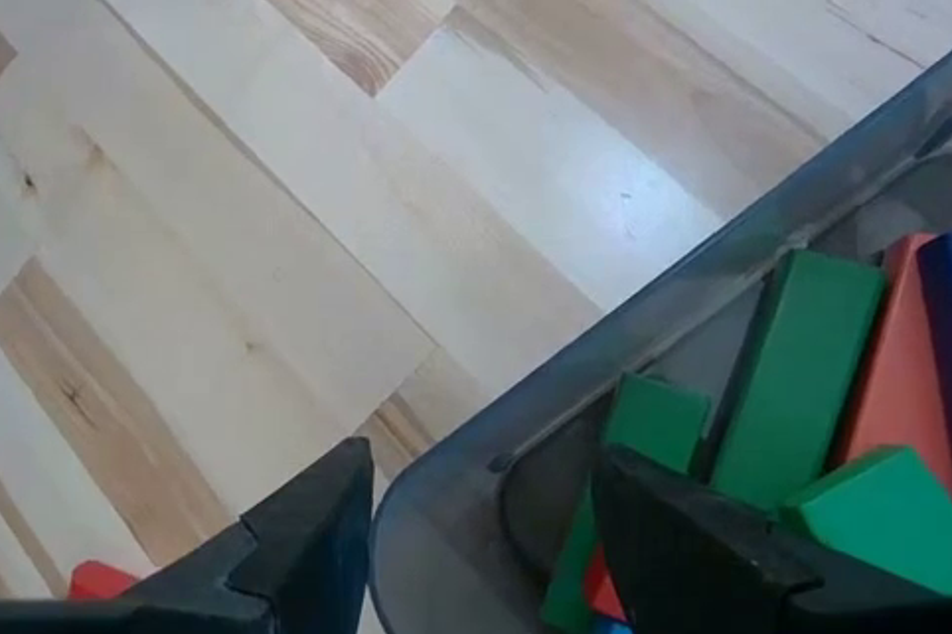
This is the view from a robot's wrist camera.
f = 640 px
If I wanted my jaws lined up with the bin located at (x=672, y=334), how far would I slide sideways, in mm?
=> Approximately 63 mm to the right.
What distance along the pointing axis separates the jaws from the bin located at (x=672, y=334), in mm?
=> Approximately 85 mm.
